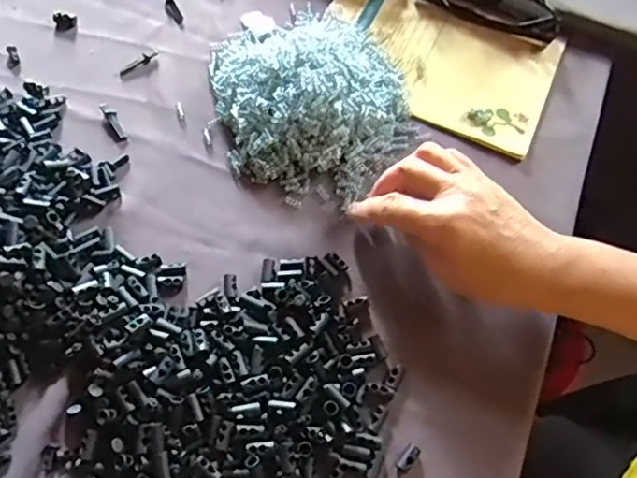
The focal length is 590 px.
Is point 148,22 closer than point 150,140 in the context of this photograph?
No

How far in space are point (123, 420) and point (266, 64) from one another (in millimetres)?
289

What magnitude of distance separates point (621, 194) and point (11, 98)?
24.94 inches

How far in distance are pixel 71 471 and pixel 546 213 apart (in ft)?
1.298

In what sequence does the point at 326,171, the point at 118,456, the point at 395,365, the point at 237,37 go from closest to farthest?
the point at 118,456 → the point at 395,365 → the point at 326,171 → the point at 237,37

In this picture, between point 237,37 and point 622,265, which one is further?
point 237,37

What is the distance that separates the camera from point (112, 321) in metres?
0.392

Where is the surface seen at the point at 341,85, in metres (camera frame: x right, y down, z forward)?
(0.018, -0.120, 0.470)

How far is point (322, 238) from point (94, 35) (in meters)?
0.281

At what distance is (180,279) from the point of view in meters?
0.427

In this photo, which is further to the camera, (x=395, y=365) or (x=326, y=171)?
(x=326, y=171)

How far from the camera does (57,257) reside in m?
0.411

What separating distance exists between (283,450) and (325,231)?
161mm

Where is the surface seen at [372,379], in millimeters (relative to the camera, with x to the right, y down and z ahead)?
(37, 96, 403)

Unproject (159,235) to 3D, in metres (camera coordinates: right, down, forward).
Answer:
(-0.120, -0.002, 0.444)

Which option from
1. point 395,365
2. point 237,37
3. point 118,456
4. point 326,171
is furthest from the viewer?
point 237,37

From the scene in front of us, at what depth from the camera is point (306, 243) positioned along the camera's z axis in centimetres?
44.4

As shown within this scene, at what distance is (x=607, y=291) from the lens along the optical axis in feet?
1.249

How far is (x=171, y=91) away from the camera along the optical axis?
50.4 centimetres

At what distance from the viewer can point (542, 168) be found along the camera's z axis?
1.616ft

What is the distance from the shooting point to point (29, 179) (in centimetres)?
43.6

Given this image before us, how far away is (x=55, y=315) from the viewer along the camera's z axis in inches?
15.43

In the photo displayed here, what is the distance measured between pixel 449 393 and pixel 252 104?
10.39 inches
